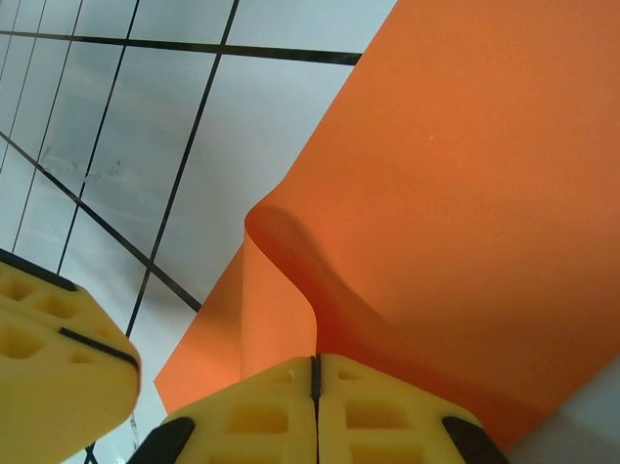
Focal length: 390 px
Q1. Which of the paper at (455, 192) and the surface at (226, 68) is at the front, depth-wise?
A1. Should be the paper at (455, 192).

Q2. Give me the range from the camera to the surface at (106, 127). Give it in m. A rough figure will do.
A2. It's roughly 0.23 m from the lens.

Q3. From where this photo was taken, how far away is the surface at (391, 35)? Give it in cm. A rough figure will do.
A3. Estimated at 11 cm.

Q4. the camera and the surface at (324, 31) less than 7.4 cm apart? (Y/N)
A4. N

